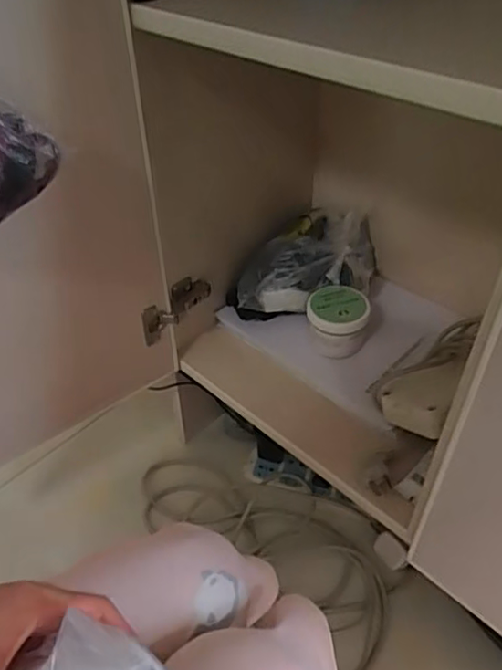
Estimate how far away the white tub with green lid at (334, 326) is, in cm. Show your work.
Opposite edges: (338, 285), (338, 359)
True size ≈ 9.7 cm
Size in the image = 359 − 285 = 74 px
Focal length ≈ 590 px
Depth = focal length × true size / size in the image = 590 × 9.7 / 74 = 77.3 cm
